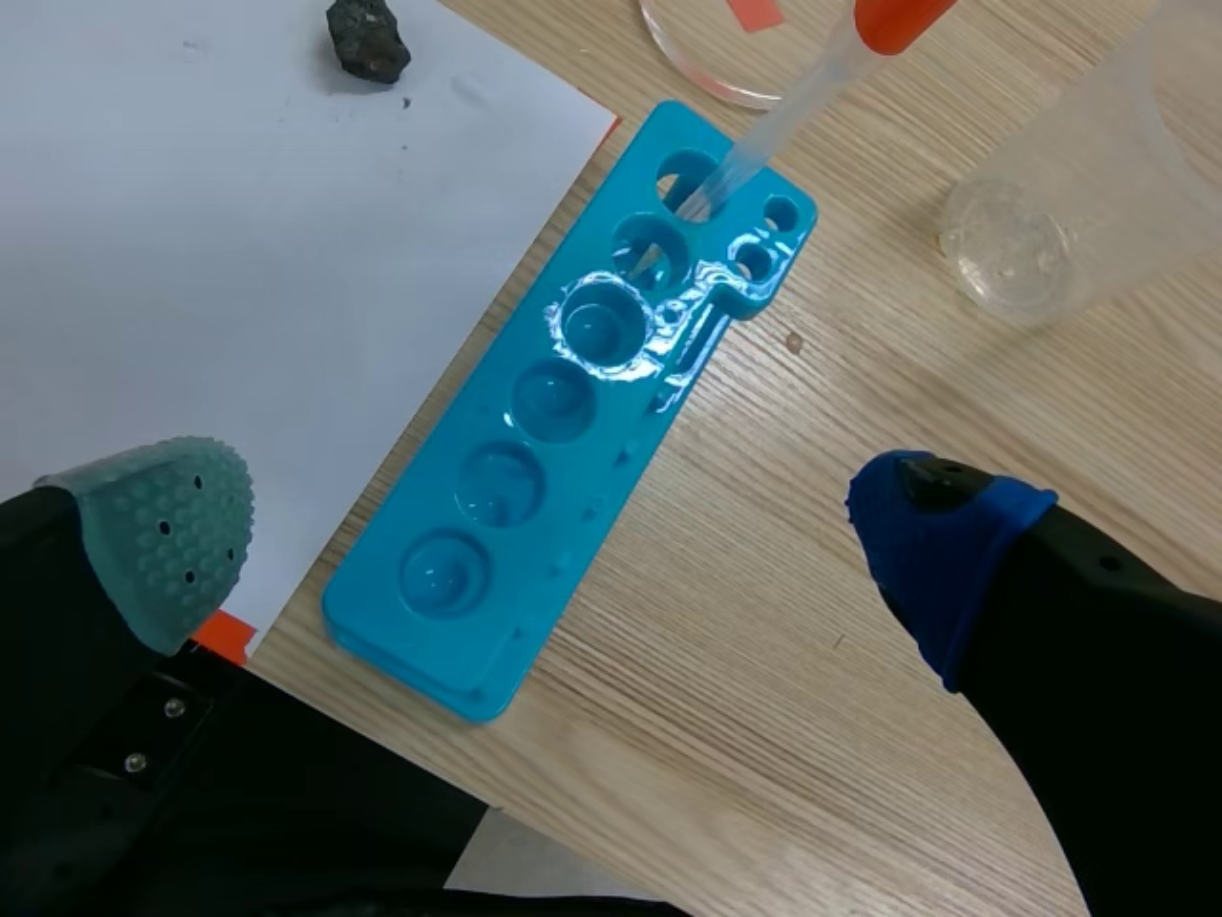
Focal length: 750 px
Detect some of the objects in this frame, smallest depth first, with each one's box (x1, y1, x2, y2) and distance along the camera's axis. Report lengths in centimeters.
plastic pipette: [630, 0, 957, 279]; 12.1 cm
clear plastic cup: [939, 0, 1222, 321]; 21.4 cm
white paper sheet: [0, 0, 613, 642]; 22.1 cm
dark rock: [327, 0, 411, 84]; 22.8 cm
clear petri dish: [640, 0, 846, 109]; 27.6 cm

